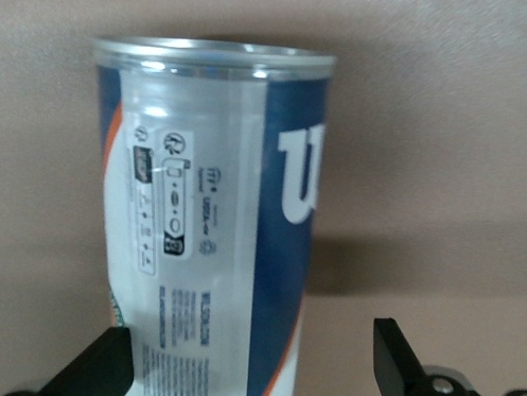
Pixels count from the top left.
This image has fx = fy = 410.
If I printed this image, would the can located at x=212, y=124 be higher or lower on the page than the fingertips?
higher
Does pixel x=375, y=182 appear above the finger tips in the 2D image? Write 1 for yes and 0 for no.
1
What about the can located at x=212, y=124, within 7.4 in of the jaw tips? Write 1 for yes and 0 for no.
1
